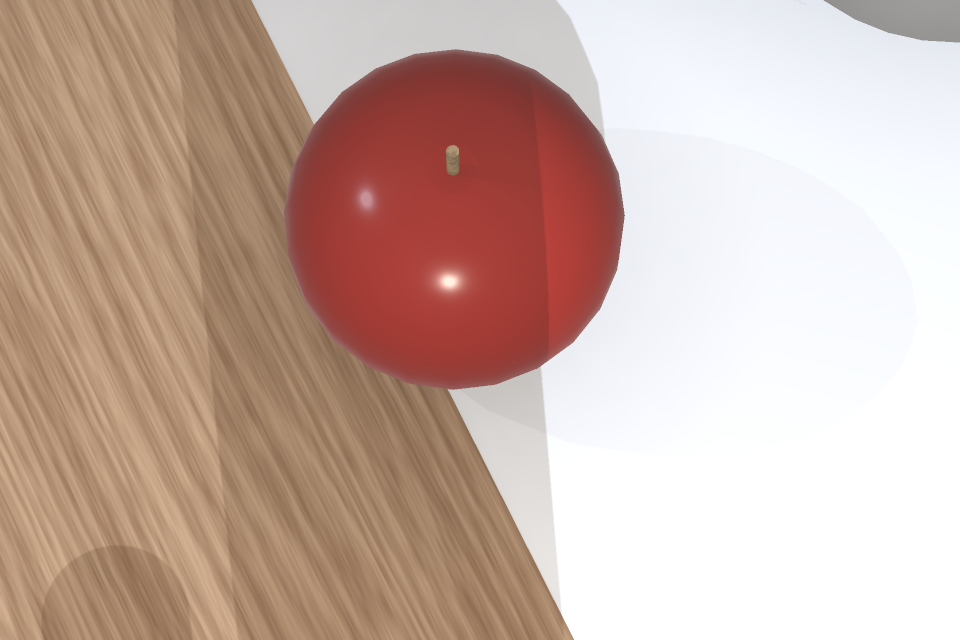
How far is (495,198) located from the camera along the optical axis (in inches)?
21.71

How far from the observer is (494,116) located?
557mm

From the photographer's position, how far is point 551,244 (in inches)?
21.86

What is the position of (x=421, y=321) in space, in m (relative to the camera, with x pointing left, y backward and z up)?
(0.011, -0.556, 0.000)

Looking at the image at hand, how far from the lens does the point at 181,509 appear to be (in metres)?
0.598

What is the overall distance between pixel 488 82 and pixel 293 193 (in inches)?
1.76

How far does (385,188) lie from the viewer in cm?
55.3

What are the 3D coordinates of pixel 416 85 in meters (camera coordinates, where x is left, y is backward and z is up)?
(0.012, -0.562, 0.046)

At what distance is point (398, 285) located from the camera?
553mm

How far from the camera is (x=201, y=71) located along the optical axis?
2.050 ft

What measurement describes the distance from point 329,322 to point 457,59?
2.27 inches

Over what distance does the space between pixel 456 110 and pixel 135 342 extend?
0.096m

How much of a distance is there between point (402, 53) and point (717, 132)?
0.230 feet

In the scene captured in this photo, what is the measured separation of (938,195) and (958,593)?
0.283 feet

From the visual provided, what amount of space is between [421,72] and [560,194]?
3.7 centimetres

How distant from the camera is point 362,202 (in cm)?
55.4

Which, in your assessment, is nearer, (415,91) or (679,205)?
(415,91)

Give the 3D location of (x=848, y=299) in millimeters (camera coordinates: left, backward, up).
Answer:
(-78, -611, 4)

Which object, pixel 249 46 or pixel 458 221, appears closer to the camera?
pixel 458 221

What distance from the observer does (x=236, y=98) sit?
623 millimetres

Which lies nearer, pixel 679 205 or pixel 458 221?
pixel 458 221
